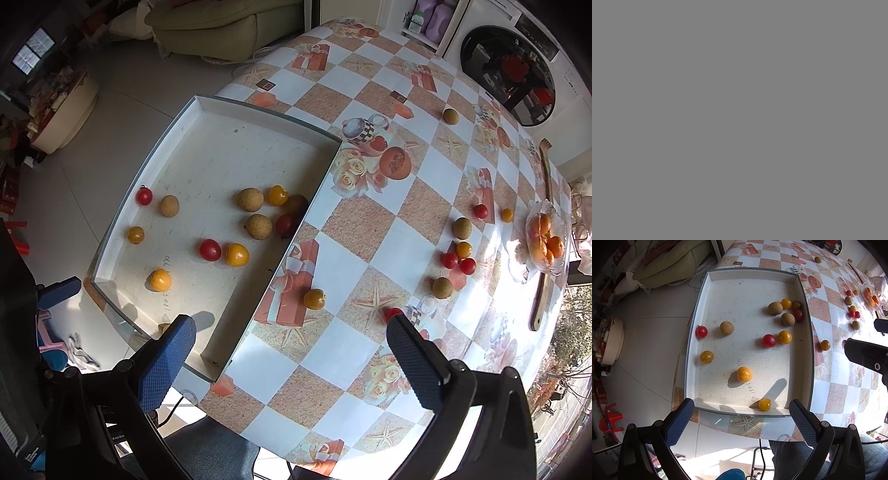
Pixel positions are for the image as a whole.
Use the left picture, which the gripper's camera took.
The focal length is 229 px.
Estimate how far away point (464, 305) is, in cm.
22.0
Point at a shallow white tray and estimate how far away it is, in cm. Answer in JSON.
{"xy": [259, 111], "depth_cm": 23.3}
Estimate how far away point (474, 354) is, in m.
0.209
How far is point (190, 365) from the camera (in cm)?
19.9
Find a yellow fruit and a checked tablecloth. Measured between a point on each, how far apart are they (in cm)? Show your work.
Yellow fruit: pixel (314, 299), depth ~ 21.8 cm
Checked tablecloth: pixel (370, 221), depth ~ 24.2 cm
Offset across the image ~ 10.3 cm
Depth offset = 24.2 - 21.8 = 2.4 cm
Total distance = sqrt(offset across the image**2 + depth offset**2) = sqrt(10.3**2 + 2.4**2) = 10.6 cm
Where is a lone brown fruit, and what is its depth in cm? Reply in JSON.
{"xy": [450, 116], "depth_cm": 23.7}
